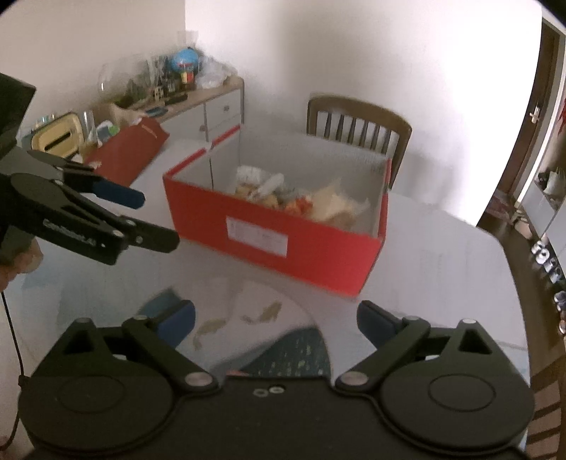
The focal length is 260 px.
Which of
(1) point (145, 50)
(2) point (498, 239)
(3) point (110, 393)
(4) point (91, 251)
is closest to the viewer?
(3) point (110, 393)

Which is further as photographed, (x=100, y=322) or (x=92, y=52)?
(x=92, y=52)

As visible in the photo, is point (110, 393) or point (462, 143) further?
point (462, 143)

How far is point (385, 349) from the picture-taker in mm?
69

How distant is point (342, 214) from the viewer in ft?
0.993

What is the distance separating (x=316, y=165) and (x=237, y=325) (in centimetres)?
30.0

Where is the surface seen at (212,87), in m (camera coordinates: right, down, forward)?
(-0.298, -0.706, 1.033)

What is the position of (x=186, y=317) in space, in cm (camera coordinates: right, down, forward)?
(-4.1, 3.4, 11.1)

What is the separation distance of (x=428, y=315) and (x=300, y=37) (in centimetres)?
111.5

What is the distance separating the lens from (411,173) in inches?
42.29

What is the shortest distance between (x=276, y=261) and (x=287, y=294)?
0.145 ft

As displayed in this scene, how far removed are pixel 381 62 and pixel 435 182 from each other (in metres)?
0.590

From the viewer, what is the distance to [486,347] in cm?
6.0

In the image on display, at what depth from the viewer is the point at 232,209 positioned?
29.8cm

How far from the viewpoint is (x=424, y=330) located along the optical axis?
0.254 ft

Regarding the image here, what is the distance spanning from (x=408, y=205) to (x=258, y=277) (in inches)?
13.29

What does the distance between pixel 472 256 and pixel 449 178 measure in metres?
0.816

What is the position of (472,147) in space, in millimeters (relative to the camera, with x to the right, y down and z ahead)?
(843, -410, 855)

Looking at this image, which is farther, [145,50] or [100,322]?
[145,50]

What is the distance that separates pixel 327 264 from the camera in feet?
0.978

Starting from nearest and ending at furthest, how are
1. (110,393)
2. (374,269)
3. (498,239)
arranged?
(110,393) < (374,269) < (498,239)

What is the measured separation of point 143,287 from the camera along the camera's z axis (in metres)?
0.319

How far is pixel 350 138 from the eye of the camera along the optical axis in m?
1.078
